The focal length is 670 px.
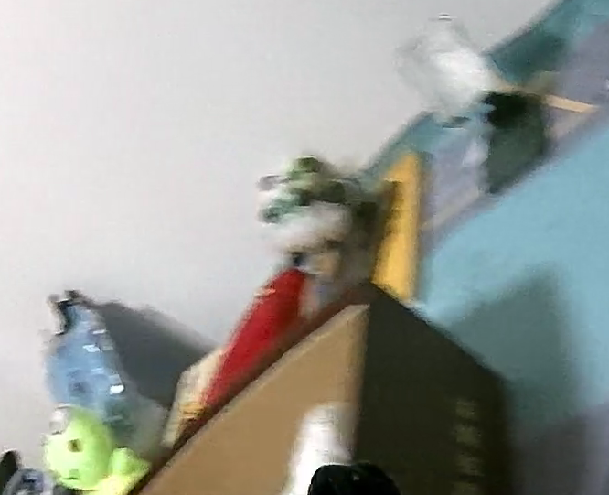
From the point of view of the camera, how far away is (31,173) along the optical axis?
876 mm

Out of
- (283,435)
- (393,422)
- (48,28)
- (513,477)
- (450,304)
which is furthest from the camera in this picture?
(48,28)

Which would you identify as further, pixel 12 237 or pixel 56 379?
pixel 56 379

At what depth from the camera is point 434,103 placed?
1.891 ft

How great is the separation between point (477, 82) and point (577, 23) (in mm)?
148

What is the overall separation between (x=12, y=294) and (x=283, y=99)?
589 mm

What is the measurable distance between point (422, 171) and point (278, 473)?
36.5cm

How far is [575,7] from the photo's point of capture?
0.59 meters

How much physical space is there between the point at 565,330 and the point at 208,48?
19.82 inches

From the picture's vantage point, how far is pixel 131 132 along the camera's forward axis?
2.644ft

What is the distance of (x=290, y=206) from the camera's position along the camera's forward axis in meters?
0.76

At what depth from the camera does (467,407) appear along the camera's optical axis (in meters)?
0.34

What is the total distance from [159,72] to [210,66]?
0.205 feet

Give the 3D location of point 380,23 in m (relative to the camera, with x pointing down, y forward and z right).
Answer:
(-0.228, 0.659, 0.072)

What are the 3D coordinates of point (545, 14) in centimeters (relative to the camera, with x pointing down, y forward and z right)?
(-23.6, 61.0, 22.6)

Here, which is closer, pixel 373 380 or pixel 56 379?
pixel 373 380

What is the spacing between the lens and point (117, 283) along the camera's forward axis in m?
0.98

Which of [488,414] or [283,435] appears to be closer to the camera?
[488,414]

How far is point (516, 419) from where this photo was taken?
0.36 metres

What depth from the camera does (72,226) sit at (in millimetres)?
921

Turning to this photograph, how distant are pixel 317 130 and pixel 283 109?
4.6 cm

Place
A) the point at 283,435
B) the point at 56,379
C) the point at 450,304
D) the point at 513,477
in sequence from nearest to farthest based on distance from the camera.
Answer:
the point at 513,477 < the point at 283,435 < the point at 450,304 < the point at 56,379

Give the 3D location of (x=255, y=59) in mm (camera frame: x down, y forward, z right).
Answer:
(-204, 715, -54)
